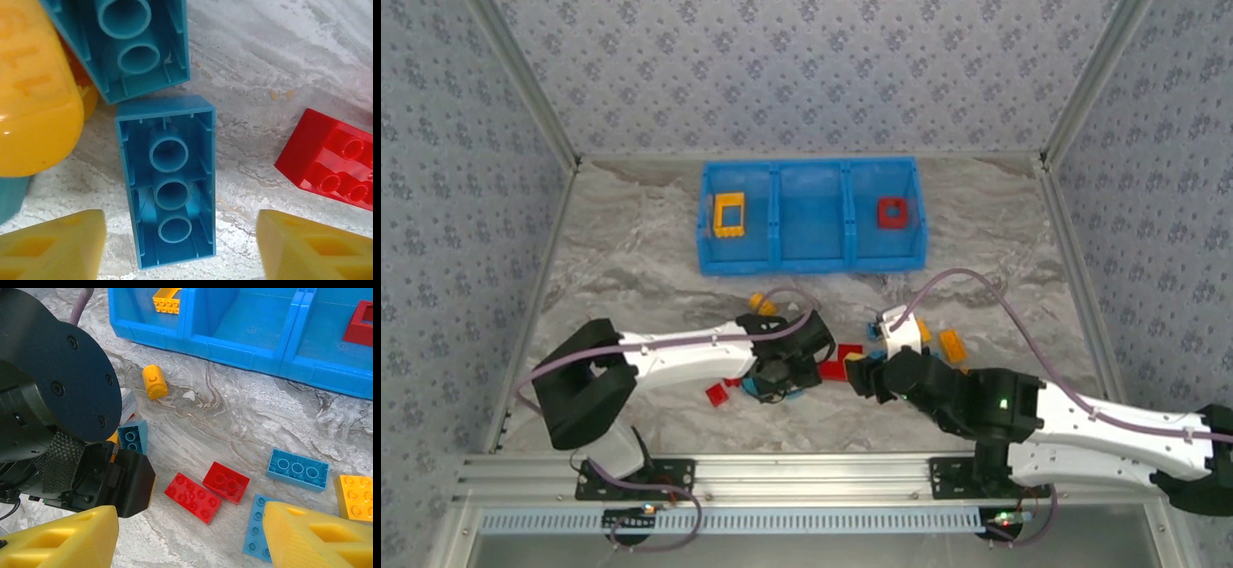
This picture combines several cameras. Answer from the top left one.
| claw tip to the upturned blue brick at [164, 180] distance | 0.021 m |
